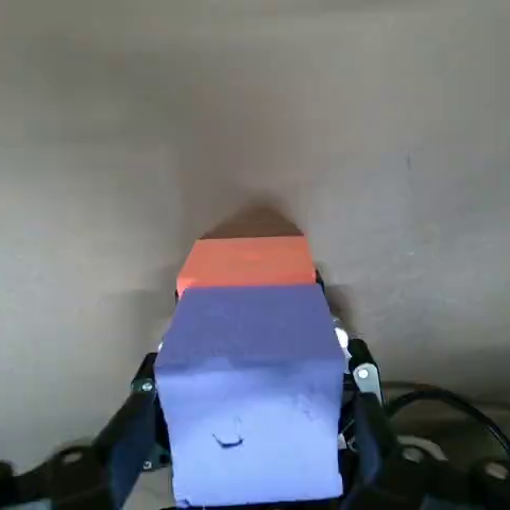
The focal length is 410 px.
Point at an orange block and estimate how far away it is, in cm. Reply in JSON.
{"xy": [239, 260], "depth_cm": 20.0}
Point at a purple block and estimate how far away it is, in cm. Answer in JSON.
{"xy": [249, 363], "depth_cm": 12.2}
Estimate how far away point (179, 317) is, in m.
0.146
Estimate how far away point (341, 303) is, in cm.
25.0
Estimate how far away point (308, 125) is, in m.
0.215
